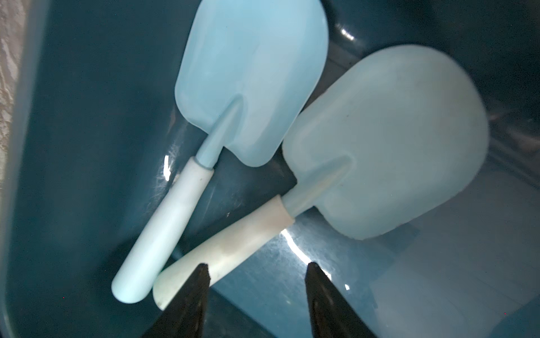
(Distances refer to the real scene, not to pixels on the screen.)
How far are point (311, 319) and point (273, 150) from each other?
8.1 centimetres

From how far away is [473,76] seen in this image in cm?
8.7

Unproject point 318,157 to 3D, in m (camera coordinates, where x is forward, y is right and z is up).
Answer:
(0.106, 0.033, 0.005)

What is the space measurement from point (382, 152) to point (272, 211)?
6.5cm

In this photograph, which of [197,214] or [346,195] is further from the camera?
[197,214]

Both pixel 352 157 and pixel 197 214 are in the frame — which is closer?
pixel 352 157

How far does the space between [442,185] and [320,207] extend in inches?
2.41

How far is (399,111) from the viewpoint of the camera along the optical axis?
0.301ft

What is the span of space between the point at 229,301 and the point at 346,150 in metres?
0.14

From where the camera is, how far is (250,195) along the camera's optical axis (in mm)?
128

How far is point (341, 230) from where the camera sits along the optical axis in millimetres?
113

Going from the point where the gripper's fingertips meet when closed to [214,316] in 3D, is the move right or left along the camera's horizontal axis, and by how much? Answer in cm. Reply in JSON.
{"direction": "left", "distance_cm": 3.5}

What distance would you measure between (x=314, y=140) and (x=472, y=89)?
7.1 cm

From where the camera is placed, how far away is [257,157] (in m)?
0.12

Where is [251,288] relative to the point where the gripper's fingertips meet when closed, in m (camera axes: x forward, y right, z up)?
(0.047, -0.007, -0.035)

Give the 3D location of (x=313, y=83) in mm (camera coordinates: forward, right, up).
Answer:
(96, 27, 40)

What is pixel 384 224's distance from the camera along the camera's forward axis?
10.8 centimetres

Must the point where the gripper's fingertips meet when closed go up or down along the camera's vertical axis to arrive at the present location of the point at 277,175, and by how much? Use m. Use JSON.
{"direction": "up", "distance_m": 0.046}

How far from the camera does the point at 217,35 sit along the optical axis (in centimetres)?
10.1

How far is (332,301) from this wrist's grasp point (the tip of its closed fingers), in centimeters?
3.8

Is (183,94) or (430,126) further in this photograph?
(183,94)

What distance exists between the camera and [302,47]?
9.3cm

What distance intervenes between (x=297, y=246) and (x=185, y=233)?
0.09m

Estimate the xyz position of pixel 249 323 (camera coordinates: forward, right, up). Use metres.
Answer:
(0.147, -0.009, -0.114)

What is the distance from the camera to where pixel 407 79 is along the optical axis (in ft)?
0.29
